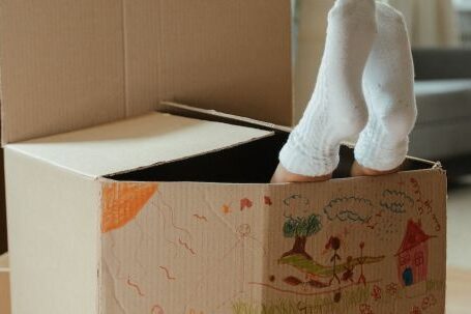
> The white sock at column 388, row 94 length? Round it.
0.2 meters.
